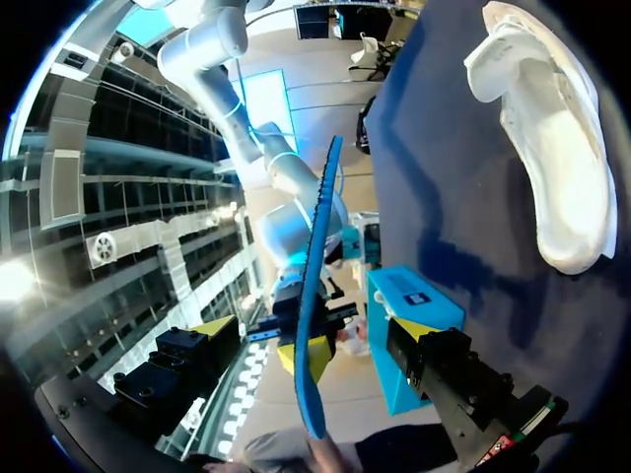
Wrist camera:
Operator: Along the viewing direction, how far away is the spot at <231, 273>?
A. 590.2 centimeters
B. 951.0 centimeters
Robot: A.
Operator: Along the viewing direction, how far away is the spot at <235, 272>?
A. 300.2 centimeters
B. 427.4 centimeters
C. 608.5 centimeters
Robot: C.
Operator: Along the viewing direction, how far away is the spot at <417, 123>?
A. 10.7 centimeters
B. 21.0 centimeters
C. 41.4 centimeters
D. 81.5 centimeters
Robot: C.
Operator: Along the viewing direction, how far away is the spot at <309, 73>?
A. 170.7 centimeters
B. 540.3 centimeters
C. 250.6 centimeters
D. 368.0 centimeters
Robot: A.
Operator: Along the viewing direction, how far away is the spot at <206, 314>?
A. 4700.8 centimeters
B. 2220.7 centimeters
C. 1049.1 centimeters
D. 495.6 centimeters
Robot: D.
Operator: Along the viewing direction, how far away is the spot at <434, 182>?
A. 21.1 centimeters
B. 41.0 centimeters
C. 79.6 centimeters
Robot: B.
